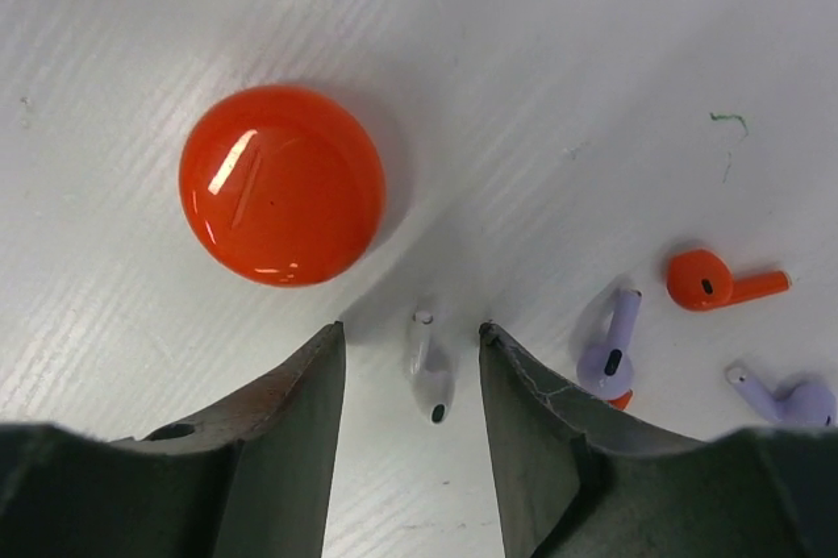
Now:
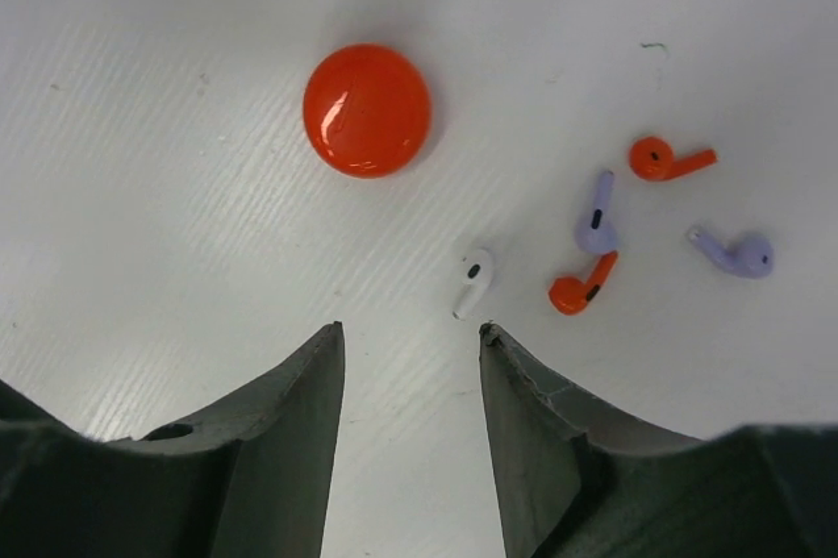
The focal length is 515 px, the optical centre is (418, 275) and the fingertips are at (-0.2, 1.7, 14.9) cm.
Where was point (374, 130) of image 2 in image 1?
[292, 230]
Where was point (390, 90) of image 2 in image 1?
[320, 169]
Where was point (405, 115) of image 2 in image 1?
[341, 203]
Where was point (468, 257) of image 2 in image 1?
[430, 395]
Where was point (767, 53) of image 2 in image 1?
out of view
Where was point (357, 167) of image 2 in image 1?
[265, 273]
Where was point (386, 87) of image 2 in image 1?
[313, 165]
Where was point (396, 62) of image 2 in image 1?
[330, 119]
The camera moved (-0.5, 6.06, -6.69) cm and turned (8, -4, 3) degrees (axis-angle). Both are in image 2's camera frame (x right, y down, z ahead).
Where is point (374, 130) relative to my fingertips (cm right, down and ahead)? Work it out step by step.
Same point in image 1: (292, 230)
Lens distortion: small
Corrected for the turn = (292, 230) rotated by (-8, 4, -3) degrees = (329, 308)
Parallax in y = 308 - 130 = 178 px
Pixels from centre = 308 - 275 = 33 px
Depth = (focal length · move down - pixels from centre · move ahead) / parallax = (515 · 6.06 - 33 · (-6.69)) / 178 = (3120.9 - (-220.77)) / 178 = 3341.67 / 178 = 18.8 cm
Right of the camera = (x - centre x) · depth / focal length = (374 - 418) · 18.8 / 515 = -1.6 cm
Down from the camera = (y - centre y) · depth / focal length = (130 - 275) · 18.8 / 515 = -5.3 cm
From the fingertips = (right, down, depth) - fingertips = (-1.6, -5.3, 18.8) - (-0.2, 1.7, 14.9) = (-1.4, -7.0, 3.9) cm
Would closing now pinch that exact spot? no
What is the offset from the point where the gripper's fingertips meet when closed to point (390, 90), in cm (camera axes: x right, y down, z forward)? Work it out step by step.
Same point in image 1: (320, 169)
Lens distortion: small
Corrected for the turn = (320, 169) rotated by (-8, 4, -3) degrees = (355, 247)
Parallax in y = 247 - 90 = 157 px
Pixels from centre = 247 - 275 = -28 px
Depth = (focal length · move down - pixels from centre · move ahead) / parallax = (515 · 6.06 - (-28) · (-6.69)) / 157 = (3120.9 - 187.32) / 157 = 2933.58 / 157 = 18.7 cm
Right of the camera = (x - centre x) · depth / focal length = (390 - 418) · 18.7 / 515 = -1.0 cm
Down from the camera = (y - centre y) · depth / focal length = (90 - 275) · 18.7 / 515 = -6.7 cm
From the fingertips = (right, down, depth) - fingertips = (-1.0, -6.7, 18.7) - (-0.2, 1.7, 14.9) = (-0.8, -8.4, 3.8) cm
Would closing now pinch that exact spot? no
